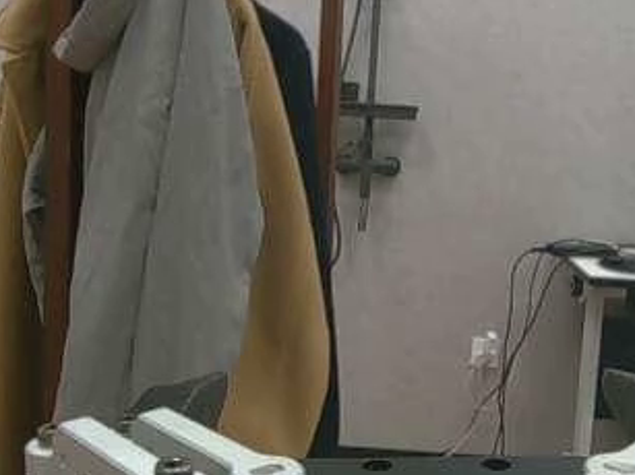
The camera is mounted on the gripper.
Q: Which is further off, the surface at 309,120 or the surface at 520,205? Reply in plain English.
A: The surface at 520,205 is further.
Q: How far is the surface at 402,38 from where the picture was taken? Reply in plain English.
A: It's about 8.0 feet away.
Q: Tell me the distance from the viewpoint to the surface at 180,13. Reply in plain English.
A: 2.7 feet from the camera.
Q: For this photo, is the surface at 565,271 or the surface at 300,242 closer to the camera? Reply in plain English.
A: the surface at 300,242
